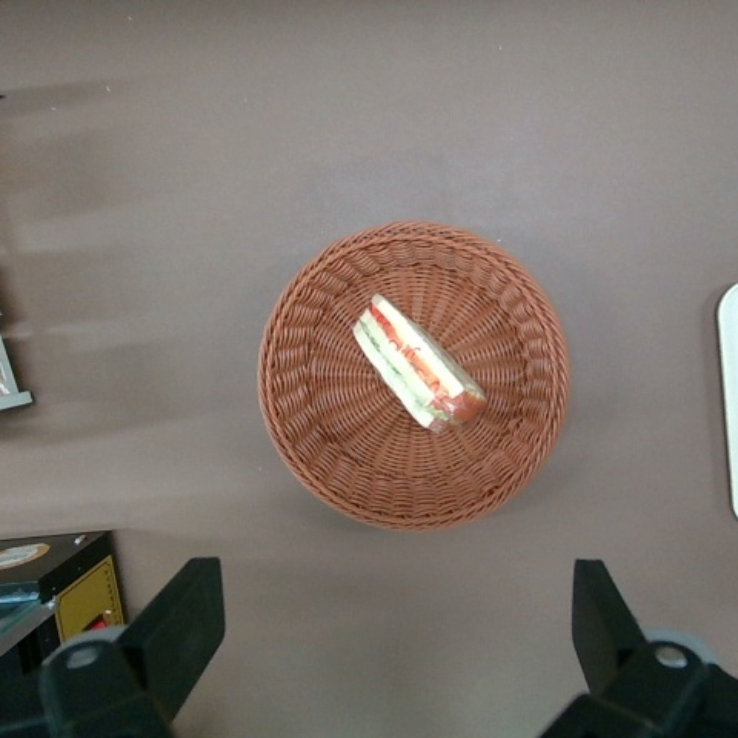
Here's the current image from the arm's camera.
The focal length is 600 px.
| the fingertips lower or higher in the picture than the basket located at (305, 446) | Lower |
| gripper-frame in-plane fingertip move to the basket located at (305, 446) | Left 0.125 meters; down 0.086 meters |
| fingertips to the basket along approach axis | 0.416 meters |
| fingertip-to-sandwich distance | 0.352 meters |
